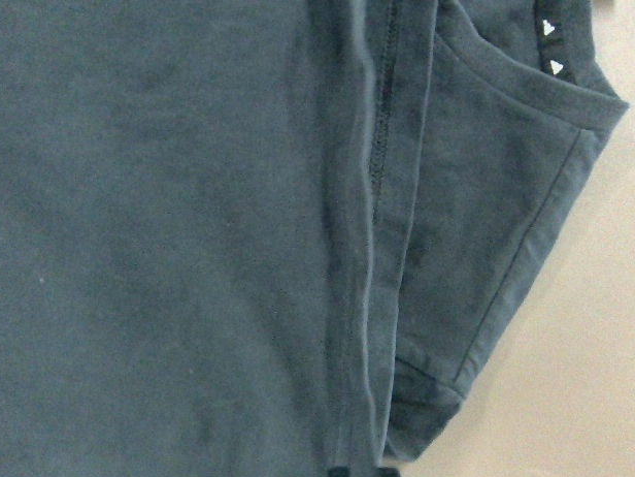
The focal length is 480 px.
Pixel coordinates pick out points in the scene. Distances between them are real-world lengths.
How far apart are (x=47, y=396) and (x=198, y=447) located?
0.061m

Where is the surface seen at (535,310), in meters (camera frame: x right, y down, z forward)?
(0.098, 0.032, 0.214)

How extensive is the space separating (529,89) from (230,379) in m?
0.176

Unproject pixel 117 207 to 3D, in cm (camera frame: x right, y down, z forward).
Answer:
(-8.2, -1.3, 19.7)

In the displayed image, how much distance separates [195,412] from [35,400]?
0.198 ft

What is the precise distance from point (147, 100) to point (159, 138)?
0.66 inches

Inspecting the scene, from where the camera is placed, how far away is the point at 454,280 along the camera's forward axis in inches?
8.02

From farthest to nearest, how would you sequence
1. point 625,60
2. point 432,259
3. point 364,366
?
point 625,60 > point 432,259 > point 364,366

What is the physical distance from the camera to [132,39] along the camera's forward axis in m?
0.199

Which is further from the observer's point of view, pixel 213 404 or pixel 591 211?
pixel 591 211

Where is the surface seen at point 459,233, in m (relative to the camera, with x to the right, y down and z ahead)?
(0.061, -0.002, 0.205)

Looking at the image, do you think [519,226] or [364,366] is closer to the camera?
[364,366]

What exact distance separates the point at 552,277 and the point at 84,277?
0.202 metres

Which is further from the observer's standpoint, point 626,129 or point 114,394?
point 626,129

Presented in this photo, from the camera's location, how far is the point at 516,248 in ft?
0.670

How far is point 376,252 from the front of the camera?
196mm

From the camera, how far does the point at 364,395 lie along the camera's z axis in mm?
176

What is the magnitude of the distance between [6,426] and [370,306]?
146mm

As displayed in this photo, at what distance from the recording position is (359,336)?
0.602 feet

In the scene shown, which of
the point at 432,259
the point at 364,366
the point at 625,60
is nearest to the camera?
the point at 364,366

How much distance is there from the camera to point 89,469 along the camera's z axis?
18.3cm

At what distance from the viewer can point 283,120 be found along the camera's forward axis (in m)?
0.200

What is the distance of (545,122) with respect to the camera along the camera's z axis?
20.6 centimetres
